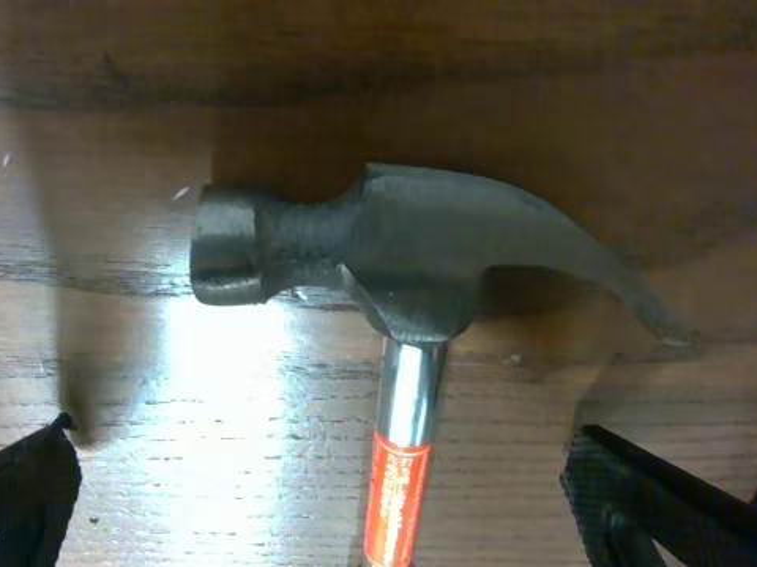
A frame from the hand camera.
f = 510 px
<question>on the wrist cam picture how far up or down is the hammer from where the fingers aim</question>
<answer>up by 47mm</answer>
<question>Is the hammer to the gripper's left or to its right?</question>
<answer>right</answer>
